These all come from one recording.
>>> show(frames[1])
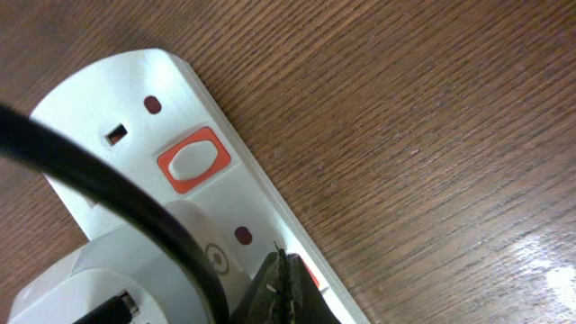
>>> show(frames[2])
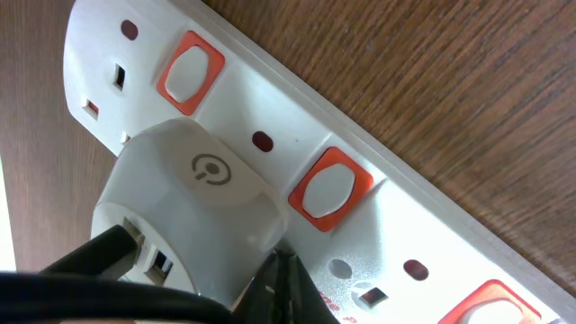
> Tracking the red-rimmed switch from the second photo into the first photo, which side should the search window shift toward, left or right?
Left
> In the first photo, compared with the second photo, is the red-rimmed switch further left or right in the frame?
Left
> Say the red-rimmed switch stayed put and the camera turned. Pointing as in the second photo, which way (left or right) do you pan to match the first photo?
Right
